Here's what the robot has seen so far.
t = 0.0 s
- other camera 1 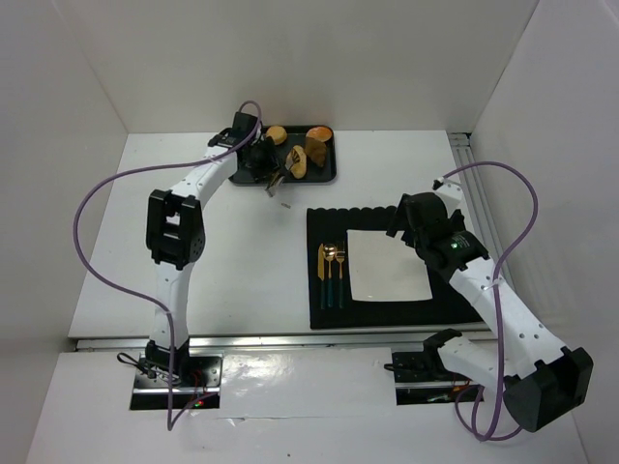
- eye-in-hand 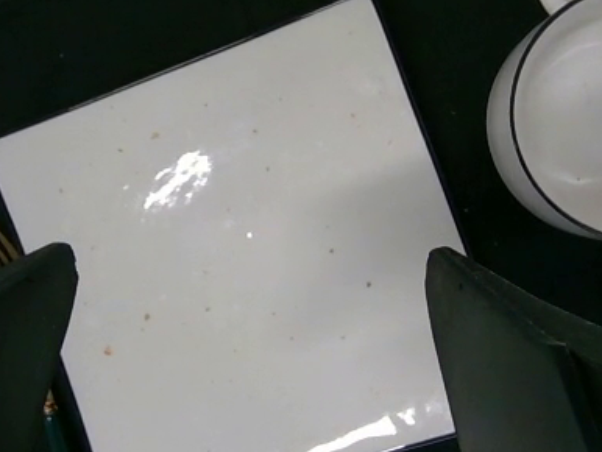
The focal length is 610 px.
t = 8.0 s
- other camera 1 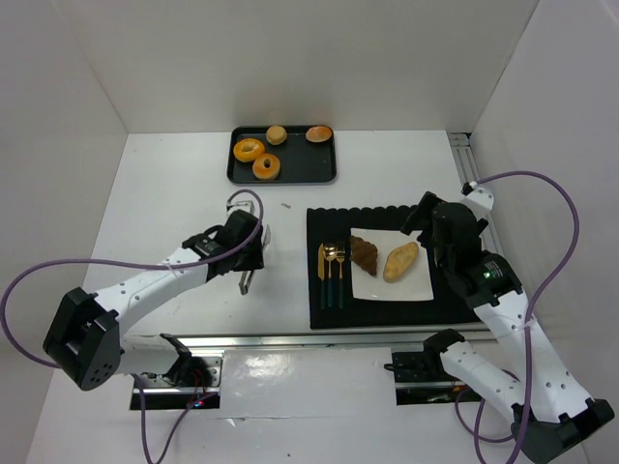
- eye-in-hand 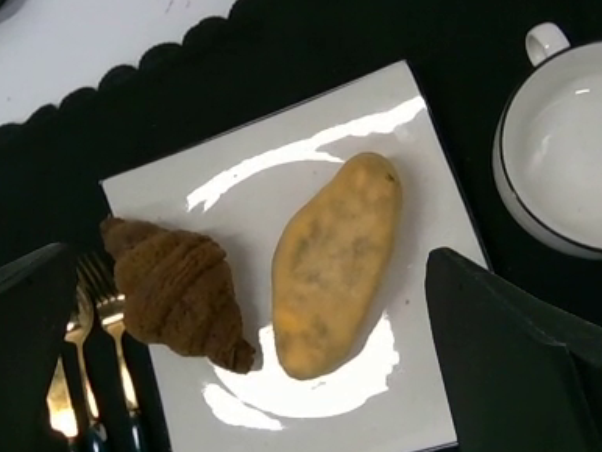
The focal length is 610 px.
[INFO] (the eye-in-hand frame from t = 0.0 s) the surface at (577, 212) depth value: 27.9 centimeters.
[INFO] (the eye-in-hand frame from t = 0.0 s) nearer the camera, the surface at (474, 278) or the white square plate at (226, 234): The surface at (474, 278).
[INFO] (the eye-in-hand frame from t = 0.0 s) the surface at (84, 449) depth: 32.5 centimeters.
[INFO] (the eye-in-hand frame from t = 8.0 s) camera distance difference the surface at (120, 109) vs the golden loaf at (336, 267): 9.3 centimeters.
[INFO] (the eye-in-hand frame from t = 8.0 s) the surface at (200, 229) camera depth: 38.7 centimeters.
